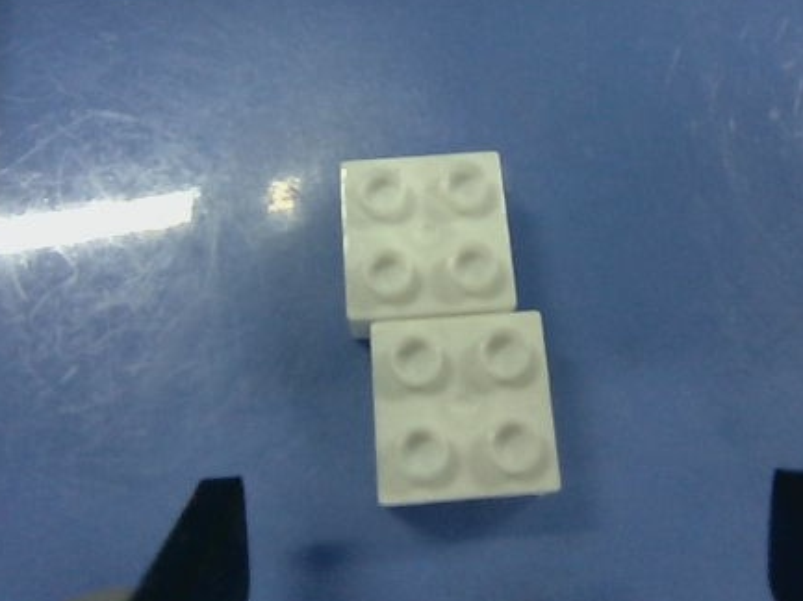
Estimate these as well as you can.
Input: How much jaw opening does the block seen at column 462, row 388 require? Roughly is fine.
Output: roughly 3 cm
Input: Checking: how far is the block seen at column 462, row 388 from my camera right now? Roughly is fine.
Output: roughly 16 cm
